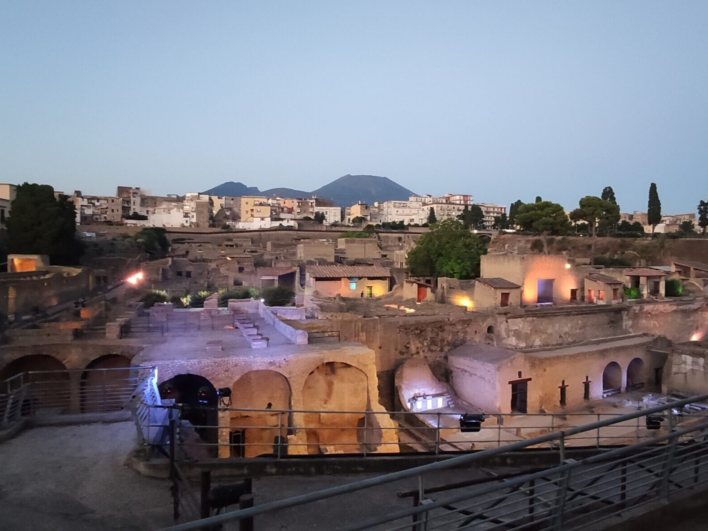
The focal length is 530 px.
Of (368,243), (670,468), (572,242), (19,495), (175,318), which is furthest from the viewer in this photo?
(572,242)

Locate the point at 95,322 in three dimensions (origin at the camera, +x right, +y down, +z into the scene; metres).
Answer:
(-9.82, 2.19, 20.79)

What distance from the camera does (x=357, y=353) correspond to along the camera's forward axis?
1660cm

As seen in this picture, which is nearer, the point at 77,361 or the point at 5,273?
the point at 77,361

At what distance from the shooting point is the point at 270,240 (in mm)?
67595

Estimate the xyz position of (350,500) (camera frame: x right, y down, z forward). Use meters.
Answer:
(-0.03, 2.61, 5.88)

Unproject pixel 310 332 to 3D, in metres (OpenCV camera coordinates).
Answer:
(-1.56, 2.47, 19.56)

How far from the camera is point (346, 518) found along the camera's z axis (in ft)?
17.9

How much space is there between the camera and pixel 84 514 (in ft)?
18.9

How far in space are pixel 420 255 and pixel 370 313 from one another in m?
15.7

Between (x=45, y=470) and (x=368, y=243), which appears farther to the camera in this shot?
(x=368, y=243)

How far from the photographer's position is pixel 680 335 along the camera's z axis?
2967cm

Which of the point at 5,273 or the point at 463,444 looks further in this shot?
the point at 5,273

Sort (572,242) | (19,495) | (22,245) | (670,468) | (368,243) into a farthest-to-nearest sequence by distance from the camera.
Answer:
(572,242), (368,243), (22,245), (19,495), (670,468)

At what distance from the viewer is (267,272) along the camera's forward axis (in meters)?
40.1

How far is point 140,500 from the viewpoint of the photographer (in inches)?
237

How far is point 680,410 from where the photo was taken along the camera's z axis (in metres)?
18.4

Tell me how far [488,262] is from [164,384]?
68.2 ft

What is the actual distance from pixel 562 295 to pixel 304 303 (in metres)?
15.2

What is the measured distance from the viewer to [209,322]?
21.0 meters

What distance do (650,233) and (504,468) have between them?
70550mm

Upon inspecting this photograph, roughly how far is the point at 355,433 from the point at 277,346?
412 centimetres

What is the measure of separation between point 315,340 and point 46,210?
2705 centimetres
